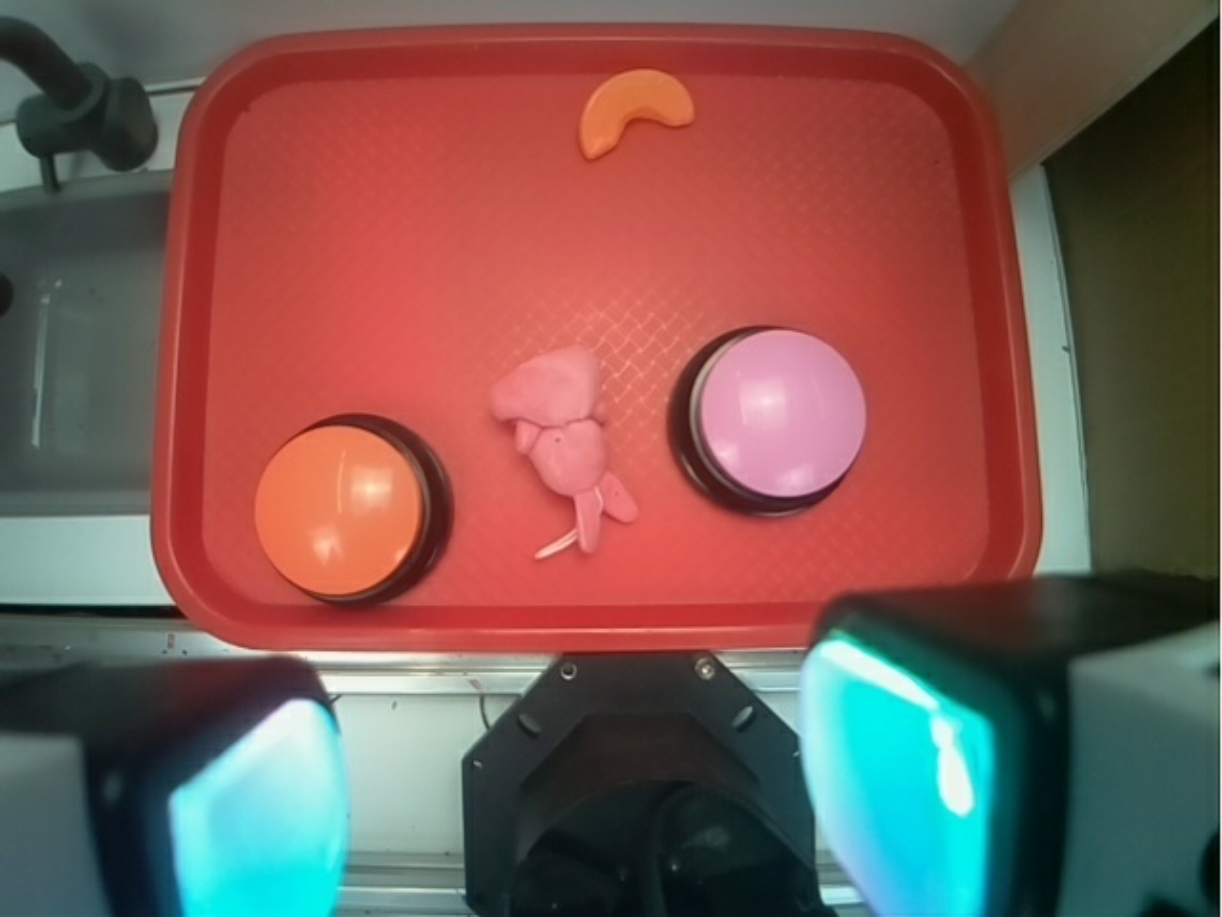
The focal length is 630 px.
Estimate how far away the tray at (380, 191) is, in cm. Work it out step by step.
Physical size: about 41.0 cm
Edge pixels: (161, 342), (1023, 333)
Size in the image = sqrt((1023 - 161)^2 + (342 - 333)^2) = 862 px
Depth = focal length * physical size / size in the image = 630 * 41.0 / 862 = 30.0 cm
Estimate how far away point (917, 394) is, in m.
0.302
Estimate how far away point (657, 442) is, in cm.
29.9
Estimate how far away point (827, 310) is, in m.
0.304
